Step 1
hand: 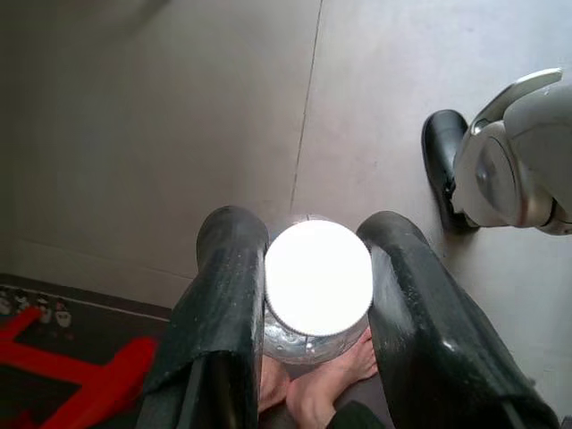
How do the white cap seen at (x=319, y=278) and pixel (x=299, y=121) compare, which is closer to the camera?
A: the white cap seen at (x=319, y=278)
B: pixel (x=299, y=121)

A: the white cap seen at (x=319, y=278)

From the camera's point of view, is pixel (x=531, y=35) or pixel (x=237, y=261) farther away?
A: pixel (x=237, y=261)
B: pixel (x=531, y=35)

B: pixel (x=531, y=35)

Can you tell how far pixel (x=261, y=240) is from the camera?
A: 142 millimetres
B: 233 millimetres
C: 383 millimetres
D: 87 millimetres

D: 87 millimetres

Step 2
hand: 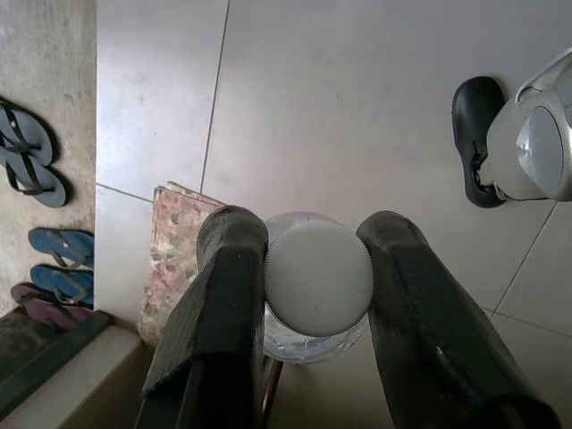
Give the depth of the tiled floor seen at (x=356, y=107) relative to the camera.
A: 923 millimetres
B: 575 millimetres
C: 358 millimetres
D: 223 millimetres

B: 575 millimetres

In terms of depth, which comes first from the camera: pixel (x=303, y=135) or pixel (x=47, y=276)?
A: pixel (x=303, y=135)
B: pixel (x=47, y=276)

A: pixel (x=303, y=135)

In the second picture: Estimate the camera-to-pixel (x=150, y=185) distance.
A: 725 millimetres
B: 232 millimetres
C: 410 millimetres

A: 725 millimetres

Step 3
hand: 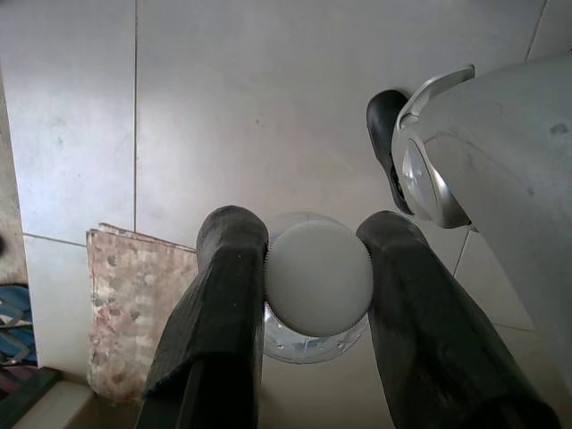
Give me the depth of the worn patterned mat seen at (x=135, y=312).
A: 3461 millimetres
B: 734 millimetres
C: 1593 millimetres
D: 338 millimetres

B: 734 millimetres

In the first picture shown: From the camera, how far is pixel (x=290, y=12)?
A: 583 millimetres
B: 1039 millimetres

A: 583 millimetres

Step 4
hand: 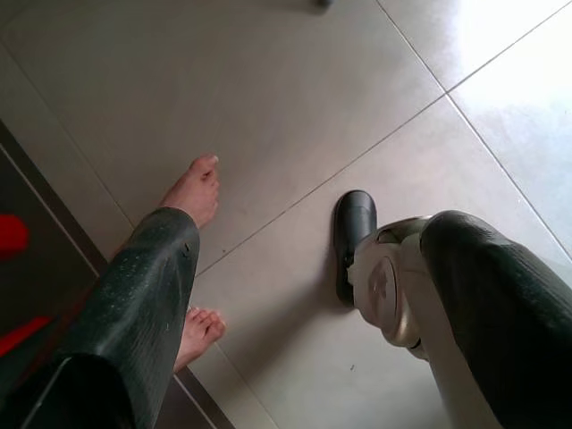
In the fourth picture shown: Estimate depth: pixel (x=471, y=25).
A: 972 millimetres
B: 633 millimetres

B: 633 millimetres

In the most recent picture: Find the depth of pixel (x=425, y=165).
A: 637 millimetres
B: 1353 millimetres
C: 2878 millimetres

A: 637 millimetres

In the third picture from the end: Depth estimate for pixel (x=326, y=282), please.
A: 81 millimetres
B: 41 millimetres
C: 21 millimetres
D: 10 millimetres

A: 81 millimetres

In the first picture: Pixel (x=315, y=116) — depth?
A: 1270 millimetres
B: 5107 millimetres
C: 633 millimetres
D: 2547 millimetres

C: 633 millimetres

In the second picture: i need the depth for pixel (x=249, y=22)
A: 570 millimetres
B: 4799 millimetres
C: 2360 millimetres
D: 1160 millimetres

A: 570 millimetres

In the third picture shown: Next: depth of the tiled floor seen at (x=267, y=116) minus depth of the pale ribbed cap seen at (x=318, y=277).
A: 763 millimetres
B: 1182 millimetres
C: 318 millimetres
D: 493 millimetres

D: 493 millimetres

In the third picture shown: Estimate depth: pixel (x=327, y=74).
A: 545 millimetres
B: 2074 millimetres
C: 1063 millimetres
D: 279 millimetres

A: 545 millimetres

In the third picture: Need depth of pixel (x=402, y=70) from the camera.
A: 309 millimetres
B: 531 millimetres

B: 531 millimetres

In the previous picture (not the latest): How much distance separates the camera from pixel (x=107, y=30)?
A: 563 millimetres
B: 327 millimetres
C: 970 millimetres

A: 563 millimetres

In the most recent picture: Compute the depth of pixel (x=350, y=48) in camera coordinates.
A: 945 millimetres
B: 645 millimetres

B: 645 millimetres

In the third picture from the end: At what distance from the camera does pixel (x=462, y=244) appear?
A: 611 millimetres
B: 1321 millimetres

A: 611 millimetres

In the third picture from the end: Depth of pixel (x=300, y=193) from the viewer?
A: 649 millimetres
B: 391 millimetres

A: 649 millimetres

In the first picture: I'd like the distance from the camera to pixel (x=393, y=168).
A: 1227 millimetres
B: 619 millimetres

B: 619 millimetres

